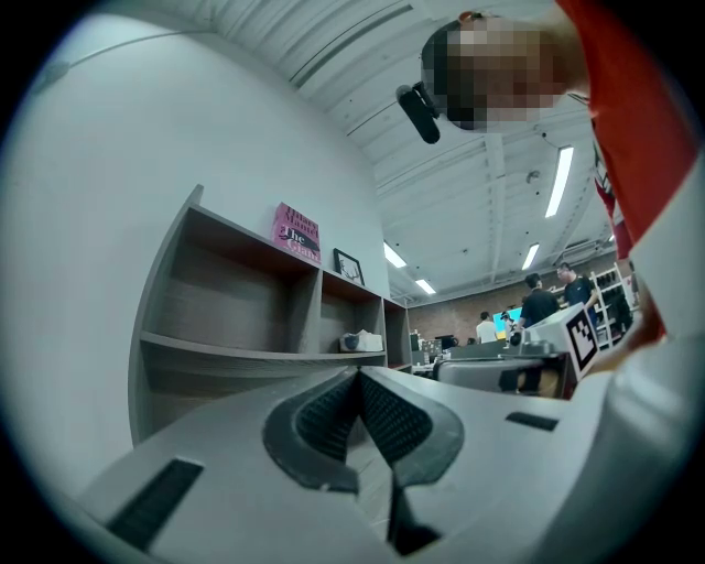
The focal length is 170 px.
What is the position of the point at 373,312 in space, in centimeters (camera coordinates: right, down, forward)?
(7.4, 11.7, 62.7)

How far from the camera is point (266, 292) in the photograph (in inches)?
16.22

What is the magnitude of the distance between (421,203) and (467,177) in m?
0.72

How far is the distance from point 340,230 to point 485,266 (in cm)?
441.3

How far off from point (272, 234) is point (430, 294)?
511.9 cm

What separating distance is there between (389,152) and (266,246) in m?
1.90

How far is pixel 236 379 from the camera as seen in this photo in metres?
0.29

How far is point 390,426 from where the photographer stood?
72mm

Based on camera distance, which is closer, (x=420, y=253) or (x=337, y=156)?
(x=337, y=156)

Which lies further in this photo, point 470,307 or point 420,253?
point 470,307

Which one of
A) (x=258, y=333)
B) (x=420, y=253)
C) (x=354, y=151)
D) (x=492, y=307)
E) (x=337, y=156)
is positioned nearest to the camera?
(x=258, y=333)

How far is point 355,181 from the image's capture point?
3.641ft

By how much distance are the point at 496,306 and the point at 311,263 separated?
5.52m

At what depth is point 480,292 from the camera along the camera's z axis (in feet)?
13.91

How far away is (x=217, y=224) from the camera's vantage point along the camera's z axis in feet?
0.79

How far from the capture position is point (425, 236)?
9.072ft

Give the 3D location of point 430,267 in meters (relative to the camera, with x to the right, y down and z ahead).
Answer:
(1.773, -0.350, 3.695)

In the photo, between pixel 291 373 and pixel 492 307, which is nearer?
pixel 291 373

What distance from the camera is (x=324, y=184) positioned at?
78.2 centimetres

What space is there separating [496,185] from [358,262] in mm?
2429

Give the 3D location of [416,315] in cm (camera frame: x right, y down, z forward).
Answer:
(200.9, 109.1, 511.6)

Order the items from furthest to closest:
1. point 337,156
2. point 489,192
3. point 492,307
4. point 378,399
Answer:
point 492,307
point 489,192
point 337,156
point 378,399

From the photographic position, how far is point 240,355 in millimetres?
219
